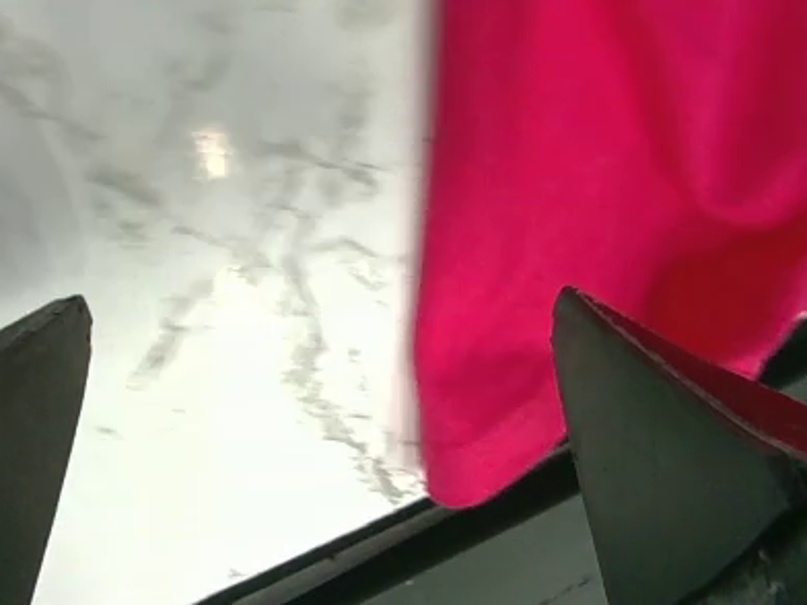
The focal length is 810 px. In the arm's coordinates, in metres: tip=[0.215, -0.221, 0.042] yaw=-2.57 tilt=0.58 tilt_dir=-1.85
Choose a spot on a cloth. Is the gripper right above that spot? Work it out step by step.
Cloth: pixel (707, 23)
Going straight down, the gripper lands at: (249, 231)
Gap right in the picture ~ 0.113 m
Gap up in the picture ~ 0.034 m
Picture right, in the arm's axes = (cos(yaw), sin(yaw)) = (cos(-2.57), sin(-2.57)) = (-0.841, -0.541)
Picture up, in the arm's axes = (-sin(yaw), cos(yaw)) = (0.541, -0.841)
Move = gap right * picture right + gap up * picture up = 0.113 * (-0.841, -0.541) + 0.034 * (0.541, -0.841) = (-0.077, -0.090) m
Target = tip + move = (0.215, -0.221) + (-0.077, -0.090) = (0.138, -0.311) m
Length of the move = sqrt((-0.077)**2 + (-0.090)**2) = 0.118 m
Lined up (within 0.02 m)? 0.118 >= 0.02, so no
